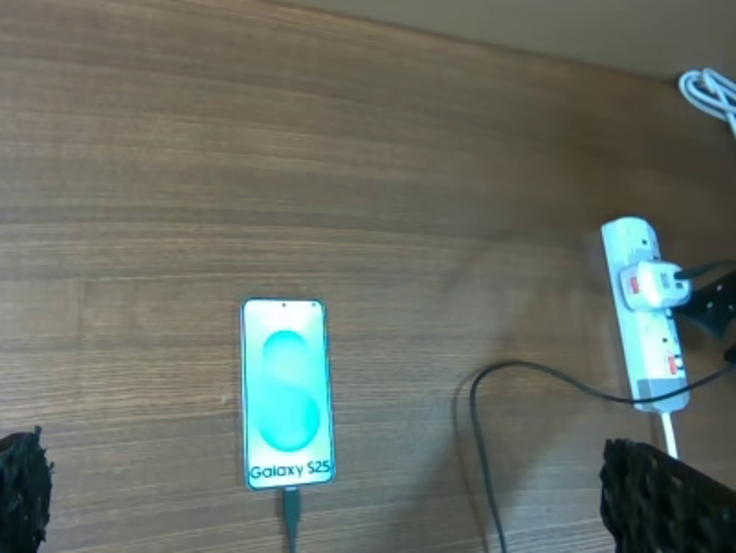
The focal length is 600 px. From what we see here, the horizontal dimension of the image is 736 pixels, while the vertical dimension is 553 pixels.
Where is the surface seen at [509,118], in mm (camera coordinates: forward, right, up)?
(666, 157, 176)

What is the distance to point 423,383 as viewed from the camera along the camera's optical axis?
21.05 inches

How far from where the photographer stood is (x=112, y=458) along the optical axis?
1.357 feet

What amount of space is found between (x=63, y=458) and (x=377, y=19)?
1.652 feet

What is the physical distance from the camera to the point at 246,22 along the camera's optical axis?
21.78 inches

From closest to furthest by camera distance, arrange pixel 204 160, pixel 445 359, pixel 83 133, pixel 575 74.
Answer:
pixel 83 133 < pixel 204 160 < pixel 445 359 < pixel 575 74

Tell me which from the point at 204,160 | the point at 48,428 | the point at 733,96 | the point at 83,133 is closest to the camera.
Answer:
the point at 48,428

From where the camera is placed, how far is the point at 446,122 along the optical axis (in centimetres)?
62.6

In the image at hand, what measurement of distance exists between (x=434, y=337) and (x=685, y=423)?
31.5cm

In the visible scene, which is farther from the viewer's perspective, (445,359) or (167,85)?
(445,359)

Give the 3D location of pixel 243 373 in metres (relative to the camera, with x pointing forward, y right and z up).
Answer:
(0.467, -0.099, -0.076)

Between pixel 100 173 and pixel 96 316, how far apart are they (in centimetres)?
11.5

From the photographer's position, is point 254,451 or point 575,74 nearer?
point 254,451

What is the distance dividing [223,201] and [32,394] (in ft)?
0.677

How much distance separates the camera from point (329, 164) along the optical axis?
552 millimetres

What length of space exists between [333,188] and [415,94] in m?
0.153

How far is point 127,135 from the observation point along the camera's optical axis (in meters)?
0.477

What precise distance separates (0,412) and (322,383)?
232mm

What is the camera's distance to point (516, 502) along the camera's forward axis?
1.782 ft

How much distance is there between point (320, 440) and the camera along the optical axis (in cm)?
47.5

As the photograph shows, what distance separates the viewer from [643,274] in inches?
24.16

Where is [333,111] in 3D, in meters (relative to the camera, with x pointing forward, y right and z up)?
(0.568, -0.034, 0.159)

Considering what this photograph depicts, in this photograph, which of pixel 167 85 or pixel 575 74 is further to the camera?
pixel 575 74
